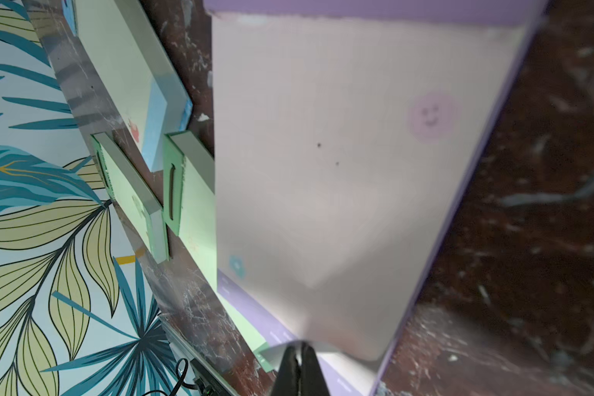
How far am I from the pink page at x=333, y=164, measured at the fingertips? Report lengths in cm. Number only.
6.7

